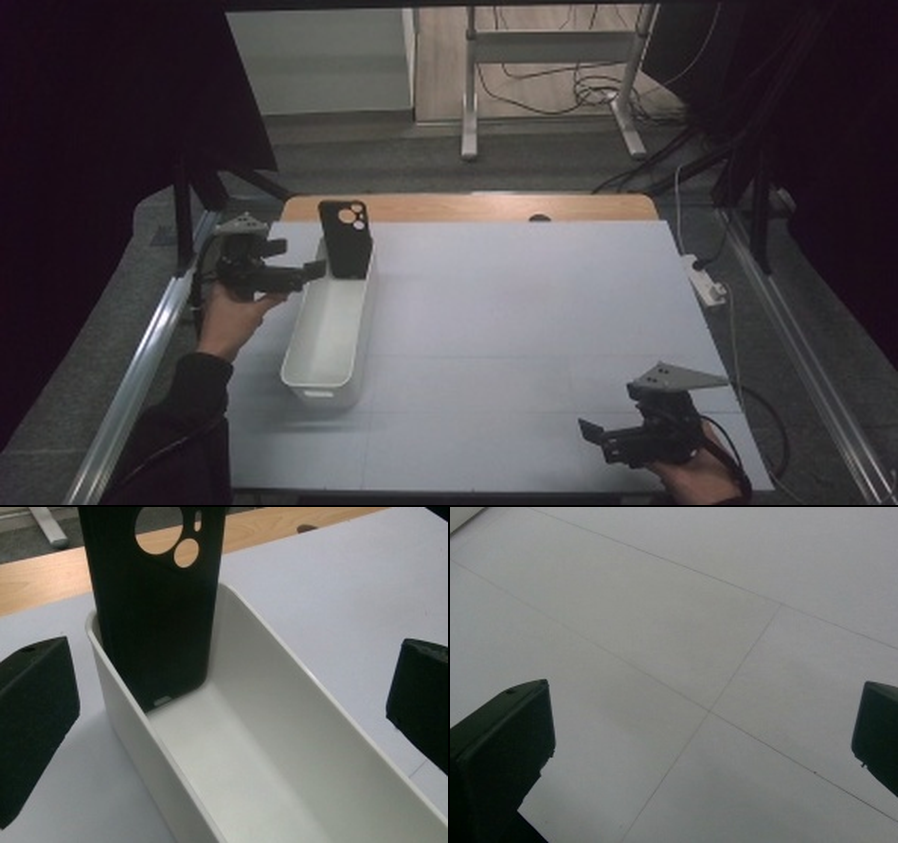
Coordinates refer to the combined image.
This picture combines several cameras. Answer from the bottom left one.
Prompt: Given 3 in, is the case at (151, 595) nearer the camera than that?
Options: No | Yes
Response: No

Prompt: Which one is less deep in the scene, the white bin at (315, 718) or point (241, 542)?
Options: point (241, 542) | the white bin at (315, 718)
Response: the white bin at (315, 718)

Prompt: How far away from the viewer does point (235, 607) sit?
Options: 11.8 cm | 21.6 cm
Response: 21.6 cm

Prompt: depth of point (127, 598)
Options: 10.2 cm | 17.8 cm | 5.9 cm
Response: 17.8 cm

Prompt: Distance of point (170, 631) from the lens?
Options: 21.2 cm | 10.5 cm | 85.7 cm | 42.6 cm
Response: 21.2 cm

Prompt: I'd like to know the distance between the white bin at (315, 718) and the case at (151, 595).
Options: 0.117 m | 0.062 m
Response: 0.117 m

